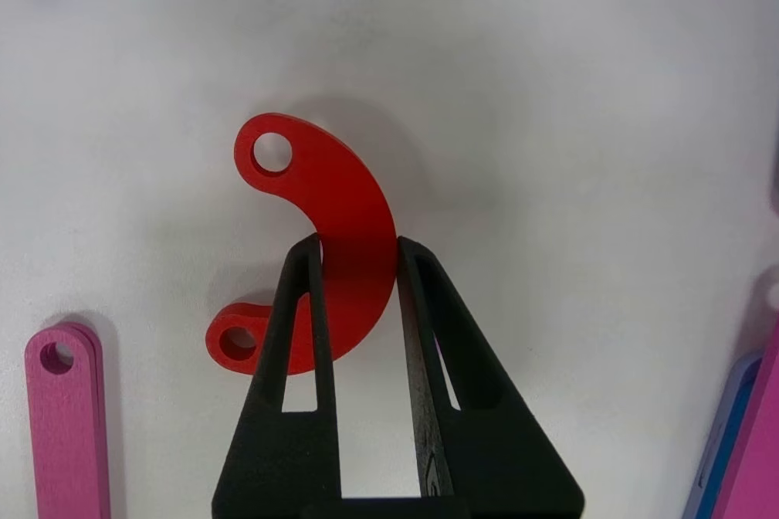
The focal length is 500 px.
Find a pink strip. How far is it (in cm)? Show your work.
Pixel: (63, 387)
Edges: (32, 436), (105, 432)
Span in the image = sqrt((105 - 32)^2 + (436 - 432)^2) = 73 px
Real span ≈ 2.0 cm
Depth = focal length * real span / span in the image = 500 * 2.0 / 73 = 13.7 cm
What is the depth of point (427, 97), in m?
0.132
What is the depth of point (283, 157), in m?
0.133
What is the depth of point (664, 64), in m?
0.130
